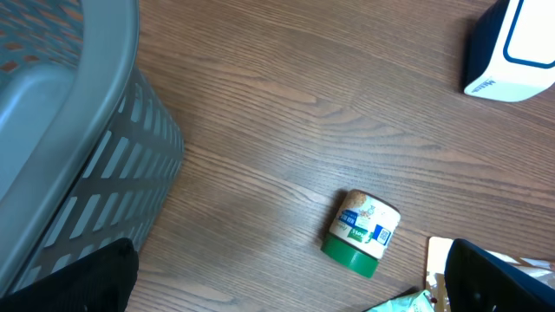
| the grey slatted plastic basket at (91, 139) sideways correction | left 65 mm |
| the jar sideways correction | right 87 mm |
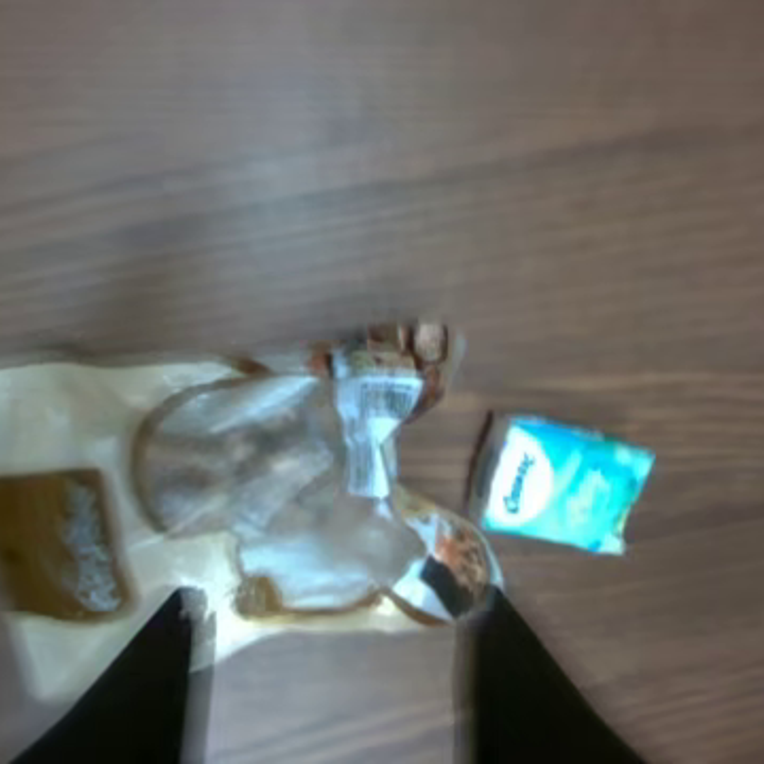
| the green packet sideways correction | right 118 mm |
